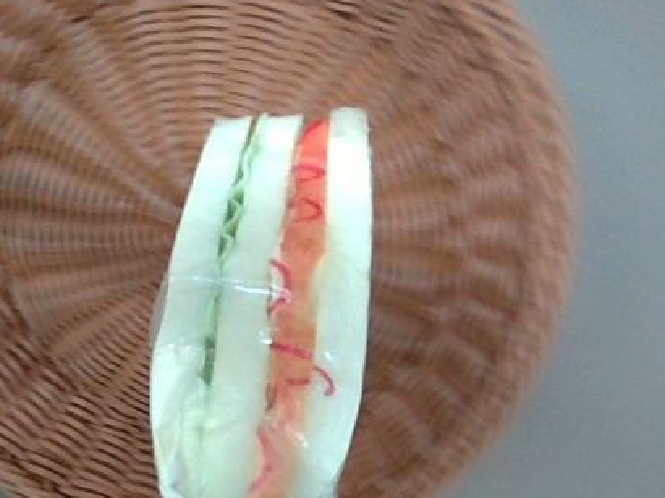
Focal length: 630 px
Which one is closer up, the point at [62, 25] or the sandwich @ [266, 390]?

sandwich @ [266, 390]

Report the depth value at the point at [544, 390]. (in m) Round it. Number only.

0.32

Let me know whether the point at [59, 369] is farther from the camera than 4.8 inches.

Yes

